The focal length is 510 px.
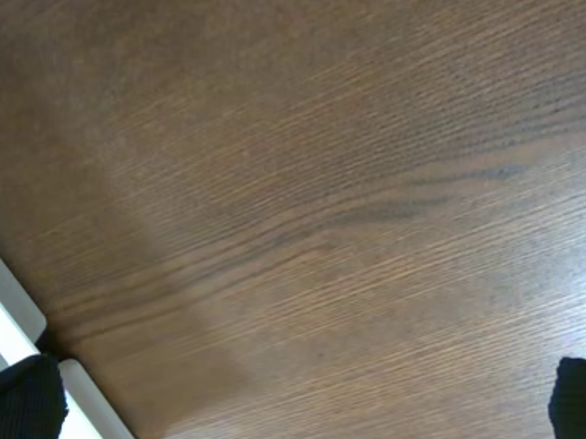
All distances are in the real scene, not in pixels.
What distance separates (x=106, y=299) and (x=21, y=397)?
221 mm

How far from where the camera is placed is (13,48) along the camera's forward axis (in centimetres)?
26.2

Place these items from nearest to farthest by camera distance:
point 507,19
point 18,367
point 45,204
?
point 18,367, point 507,19, point 45,204

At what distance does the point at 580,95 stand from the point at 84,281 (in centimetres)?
27.4

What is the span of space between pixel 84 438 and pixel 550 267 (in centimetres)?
24.8

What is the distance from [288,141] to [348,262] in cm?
7.0

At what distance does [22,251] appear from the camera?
0.969ft

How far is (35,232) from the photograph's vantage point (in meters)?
0.291

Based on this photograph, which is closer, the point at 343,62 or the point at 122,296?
the point at 343,62

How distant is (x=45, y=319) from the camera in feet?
0.995

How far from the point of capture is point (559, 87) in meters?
0.228

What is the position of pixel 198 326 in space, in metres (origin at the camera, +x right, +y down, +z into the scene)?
(-0.053, 0.059, 0.291)

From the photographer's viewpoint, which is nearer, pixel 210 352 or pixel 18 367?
pixel 18 367

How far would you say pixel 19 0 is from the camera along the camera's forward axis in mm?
255

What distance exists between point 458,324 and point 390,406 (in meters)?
0.062

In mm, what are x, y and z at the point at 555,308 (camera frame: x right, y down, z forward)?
(132, 45, 258)

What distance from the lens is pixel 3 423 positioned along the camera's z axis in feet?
0.261

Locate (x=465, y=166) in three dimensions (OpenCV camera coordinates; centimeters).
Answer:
(8.3, -2.6, 24.4)

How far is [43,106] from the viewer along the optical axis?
0.882ft

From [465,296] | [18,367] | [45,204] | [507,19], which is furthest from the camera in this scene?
[45,204]

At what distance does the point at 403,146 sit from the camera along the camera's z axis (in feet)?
0.807

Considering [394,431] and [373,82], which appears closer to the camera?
[373,82]

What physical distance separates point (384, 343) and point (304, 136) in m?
0.118
